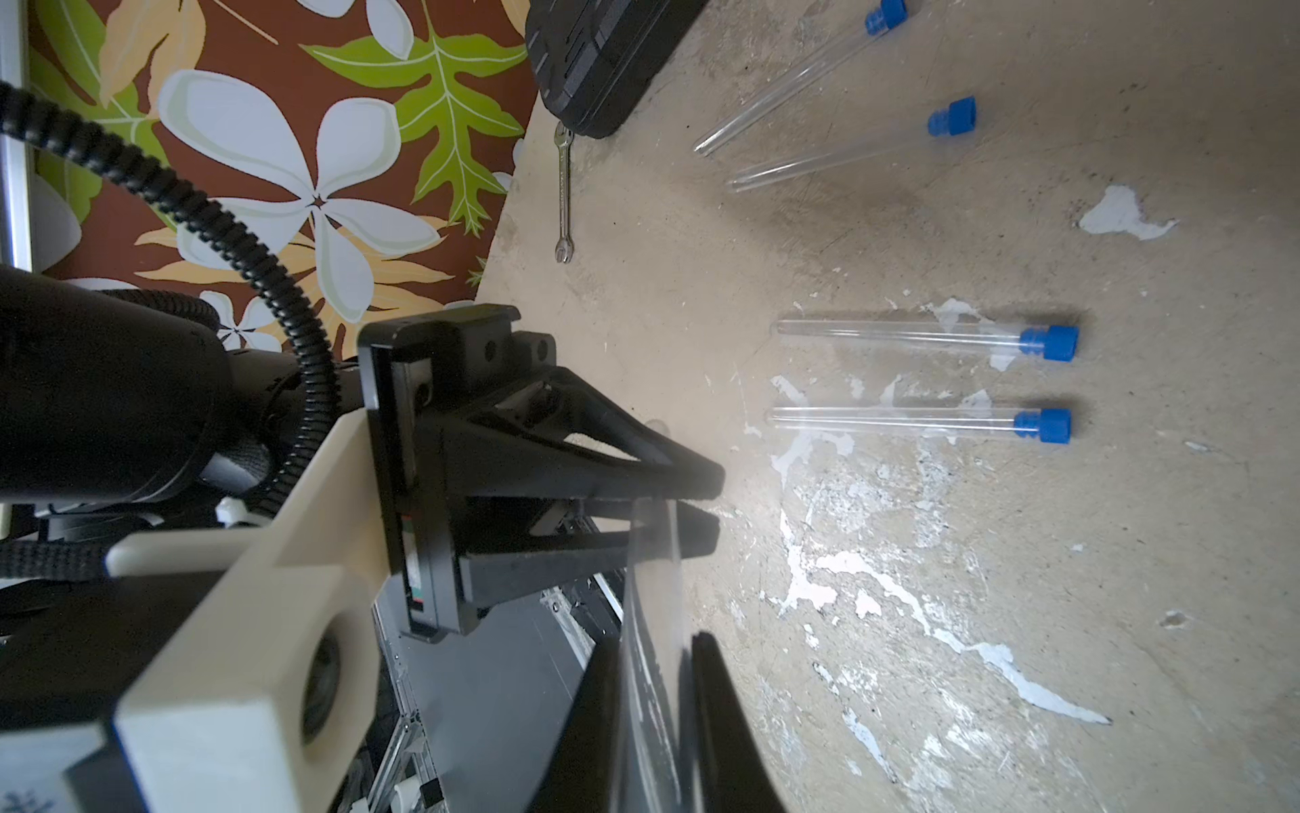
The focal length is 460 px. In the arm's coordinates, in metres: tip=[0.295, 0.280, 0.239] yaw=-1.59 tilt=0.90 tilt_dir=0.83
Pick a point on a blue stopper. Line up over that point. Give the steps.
Blue stopper: at (1050, 343)
Spot straight below the gripper: (923, 527)
Gap right in the picture ≈ 0.059 m
Gap up in the picture ≈ 0.089 m
Picture right, in the arm's axes = (cos(yaw), sin(yaw)) = (cos(-1.59), sin(-1.59)) = (-0.019, -1.000)
Picture up, in the arm's axes = (-sin(yaw), cos(yaw)) = (1.000, -0.019)
Move = gap right × picture right + gap up × picture up = 0.059 × (-0.019, -1.000) + 0.089 × (1.000, -0.019) = (0.088, -0.061) m
New position = tip + move = (0.295, 0.280) + (0.088, -0.061) = (0.383, 0.219) m
Distance to move = √(0.088² + (-0.061)²) = 0.107 m
Lined up before moving (within 0.02 m)? 0.107 ≥ 0.02, so no
